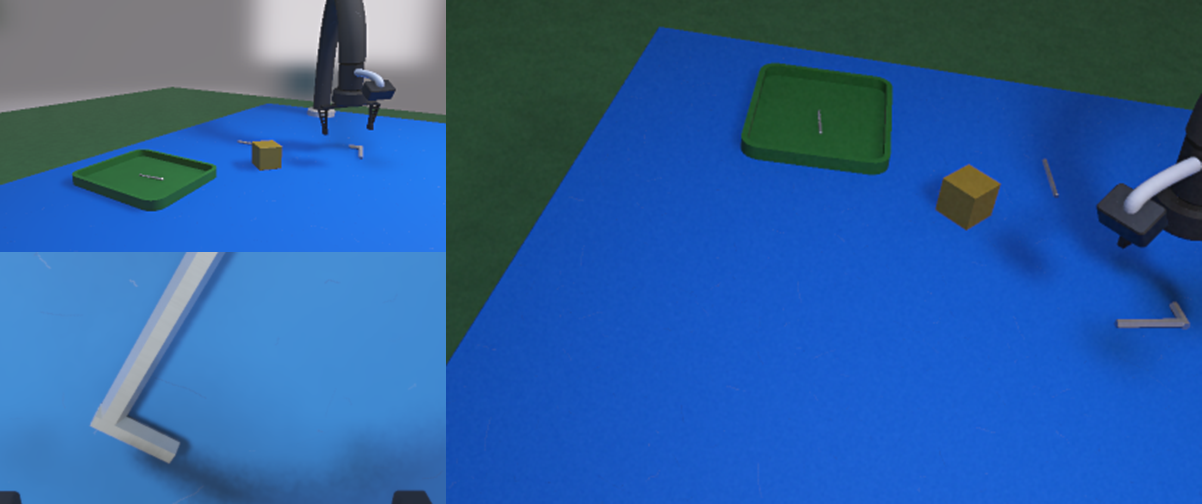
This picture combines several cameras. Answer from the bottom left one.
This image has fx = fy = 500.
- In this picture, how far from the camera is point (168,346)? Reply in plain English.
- Looking through the camera, point (168,346) is about 16.1 centimetres away.
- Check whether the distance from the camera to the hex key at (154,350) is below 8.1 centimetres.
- no
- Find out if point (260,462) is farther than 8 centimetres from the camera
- yes
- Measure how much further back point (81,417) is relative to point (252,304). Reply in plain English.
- Subtracting the depth of point (252,304) from that of point (81,417) gives 2.6 centimetres.
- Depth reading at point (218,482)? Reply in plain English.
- Along the camera's viewing axis, point (218,482) is 19.1 centimetres out.
